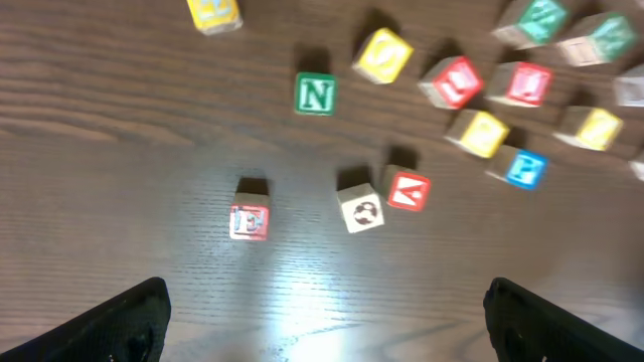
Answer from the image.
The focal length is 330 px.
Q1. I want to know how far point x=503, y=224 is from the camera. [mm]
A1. 333 mm

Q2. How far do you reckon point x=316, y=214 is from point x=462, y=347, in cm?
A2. 23.9 cm

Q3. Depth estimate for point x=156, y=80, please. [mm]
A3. 256 mm

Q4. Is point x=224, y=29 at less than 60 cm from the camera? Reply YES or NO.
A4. YES

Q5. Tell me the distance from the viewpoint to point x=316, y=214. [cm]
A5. 30.4 cm

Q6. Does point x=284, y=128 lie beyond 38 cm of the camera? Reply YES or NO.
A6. NO

